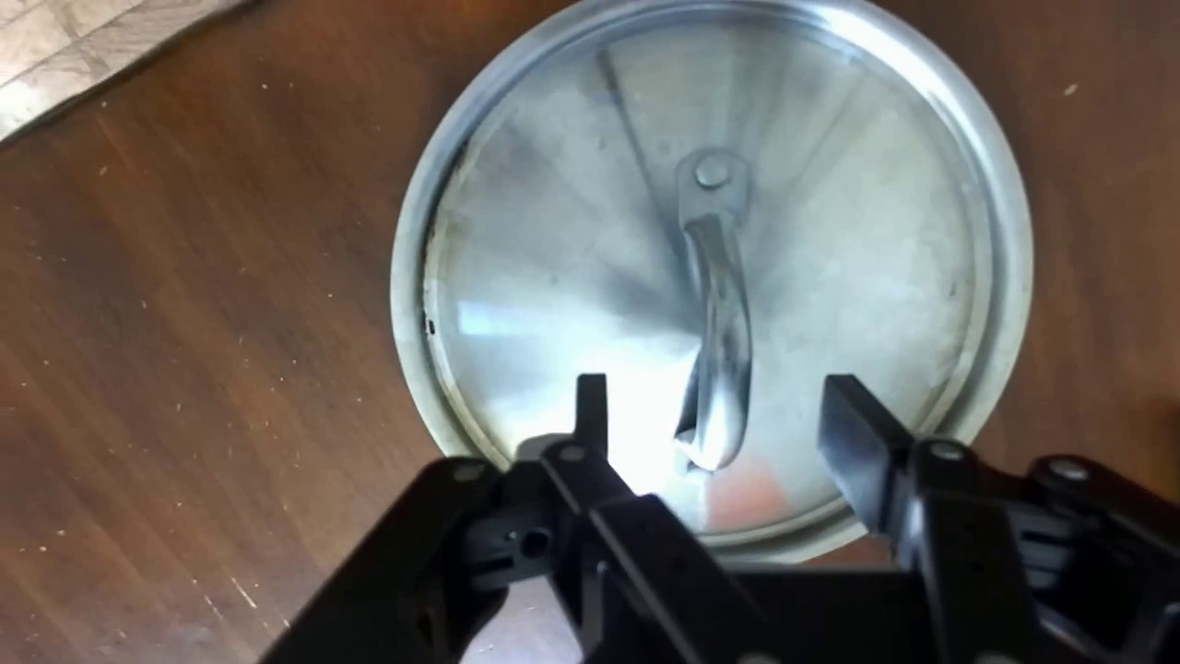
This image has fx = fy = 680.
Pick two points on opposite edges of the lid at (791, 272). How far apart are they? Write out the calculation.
Real size ~ 17.7 cm
Endpoints: (421, 272), (1008, 272)
Apparent size = 1008 - 421 = 587 px
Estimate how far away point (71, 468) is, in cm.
24.8
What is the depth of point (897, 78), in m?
0.18
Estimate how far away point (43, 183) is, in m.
0.21
